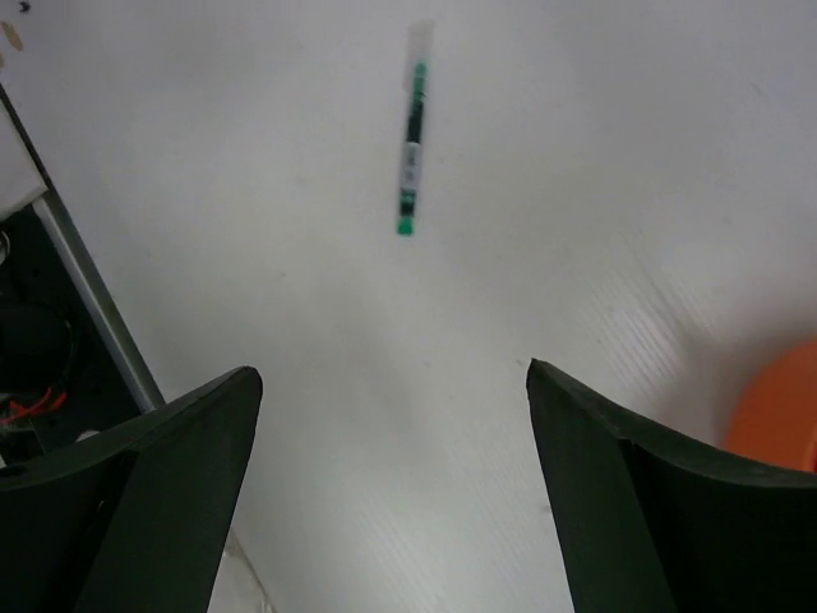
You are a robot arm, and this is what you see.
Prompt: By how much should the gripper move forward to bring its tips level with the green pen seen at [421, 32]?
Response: approx. 10.7 in

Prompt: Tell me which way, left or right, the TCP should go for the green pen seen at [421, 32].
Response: right

